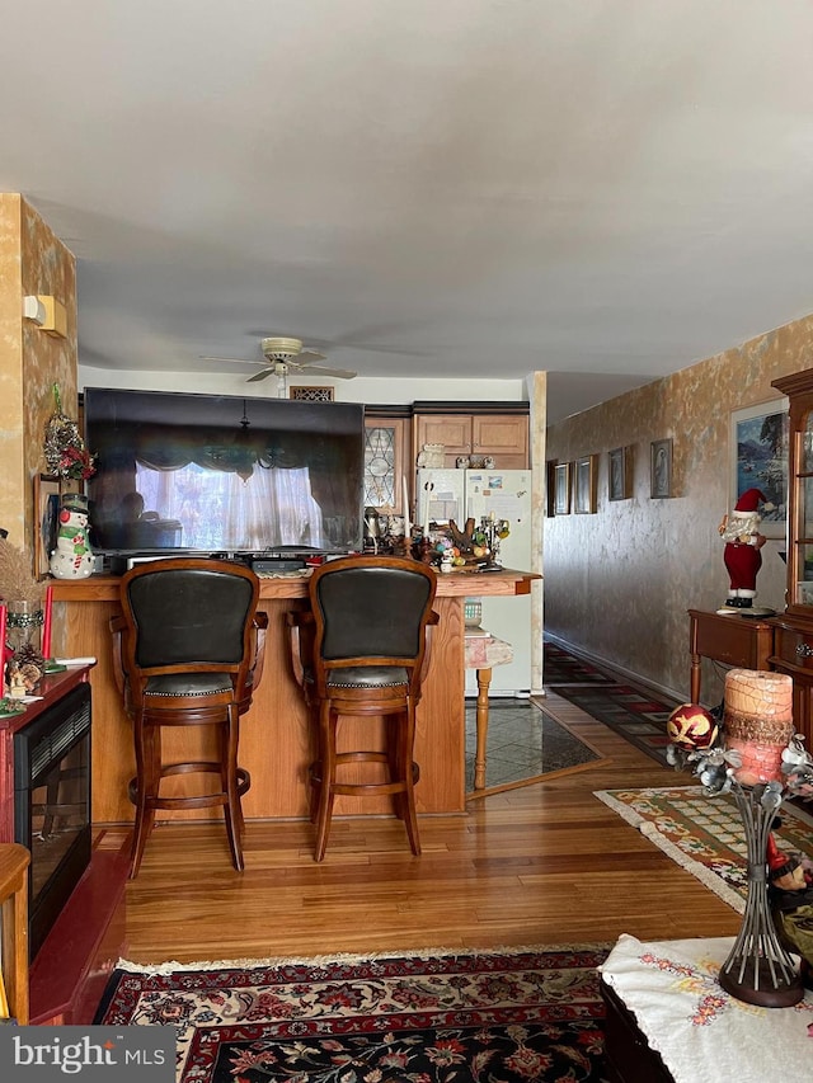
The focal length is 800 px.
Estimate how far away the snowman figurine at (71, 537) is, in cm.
314.5
